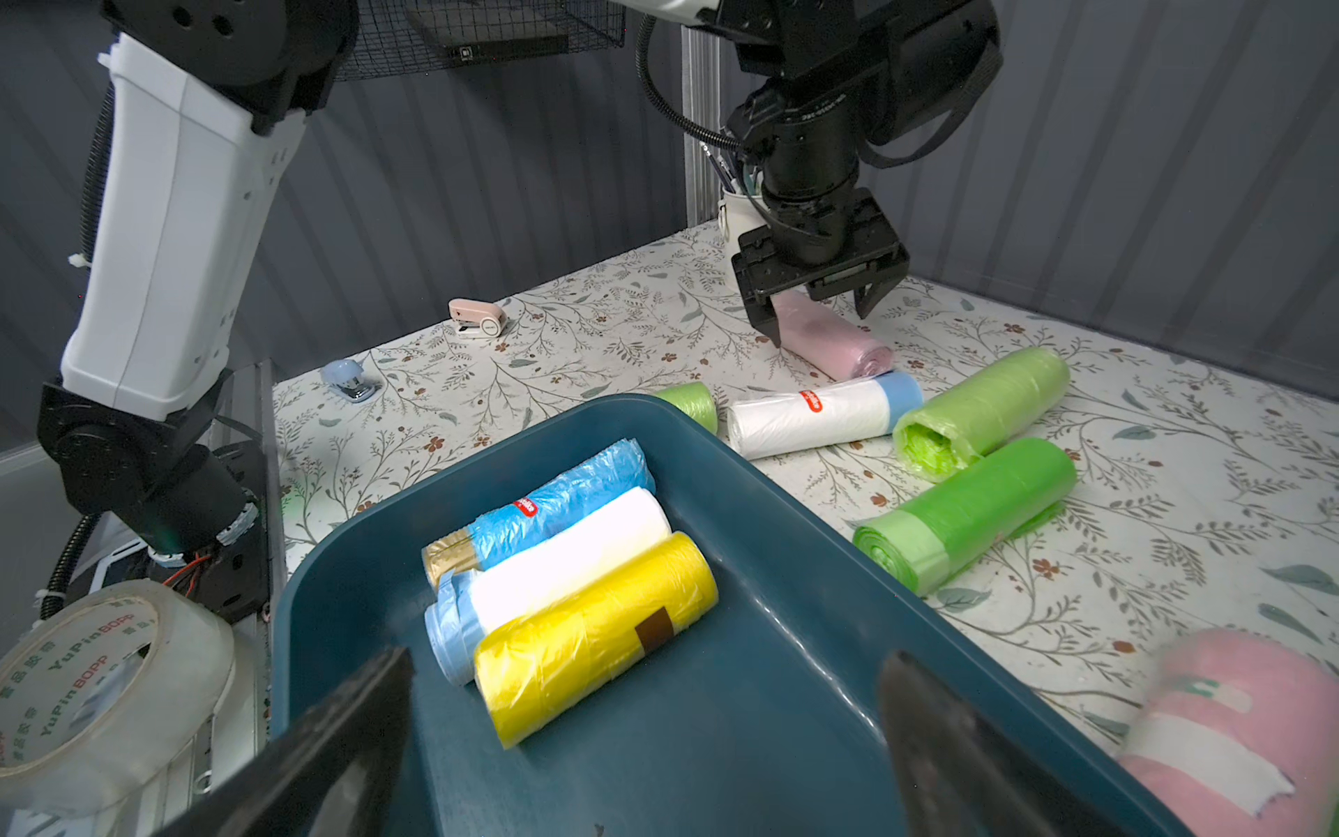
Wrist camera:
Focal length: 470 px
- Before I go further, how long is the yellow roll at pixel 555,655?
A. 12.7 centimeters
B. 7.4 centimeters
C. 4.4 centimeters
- A
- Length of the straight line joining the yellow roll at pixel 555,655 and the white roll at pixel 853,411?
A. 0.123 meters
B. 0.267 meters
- B
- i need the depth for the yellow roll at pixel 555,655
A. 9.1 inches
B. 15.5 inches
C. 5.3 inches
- A
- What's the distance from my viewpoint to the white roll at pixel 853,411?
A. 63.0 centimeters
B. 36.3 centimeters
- B
